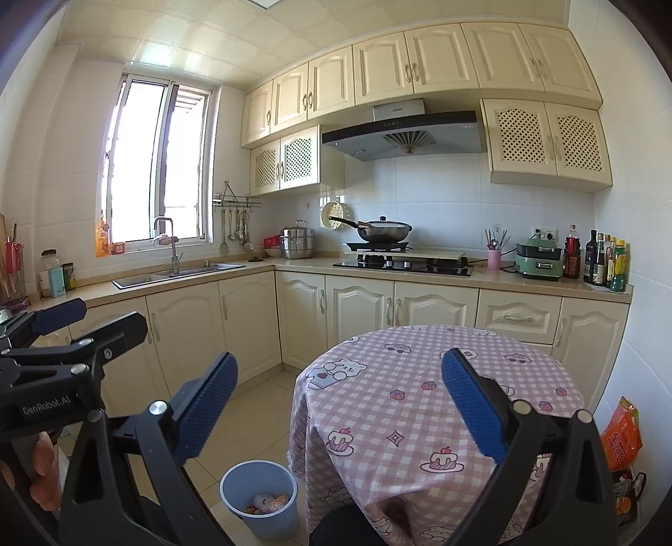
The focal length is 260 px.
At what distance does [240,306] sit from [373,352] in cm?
108.4

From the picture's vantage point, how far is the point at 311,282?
4.995 feet

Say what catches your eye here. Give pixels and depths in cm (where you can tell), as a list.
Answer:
- table (420, 399): 39.7 cm
- bin (259, 502)
- orange bag (622, 437)

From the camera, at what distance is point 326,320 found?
1.509 meters

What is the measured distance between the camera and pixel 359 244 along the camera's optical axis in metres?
1.501

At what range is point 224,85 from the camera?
1626mm

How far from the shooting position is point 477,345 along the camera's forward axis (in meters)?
0.578

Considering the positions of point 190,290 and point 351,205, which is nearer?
point 190,290

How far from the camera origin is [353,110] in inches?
54.15

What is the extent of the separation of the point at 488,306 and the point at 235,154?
214.3 centimetres

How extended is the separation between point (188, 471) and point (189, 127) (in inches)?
92.51

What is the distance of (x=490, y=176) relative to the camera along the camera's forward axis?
120.4 cm

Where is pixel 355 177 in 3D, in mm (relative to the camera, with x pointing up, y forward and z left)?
(795, 1884, -135)

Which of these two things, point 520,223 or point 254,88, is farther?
point 254,88

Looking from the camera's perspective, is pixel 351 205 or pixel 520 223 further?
pixel 351 205

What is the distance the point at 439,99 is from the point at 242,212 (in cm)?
172.6

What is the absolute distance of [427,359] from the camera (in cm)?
54.2

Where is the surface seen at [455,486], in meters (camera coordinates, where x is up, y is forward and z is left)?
(-0.240, 0.207, -0.136)
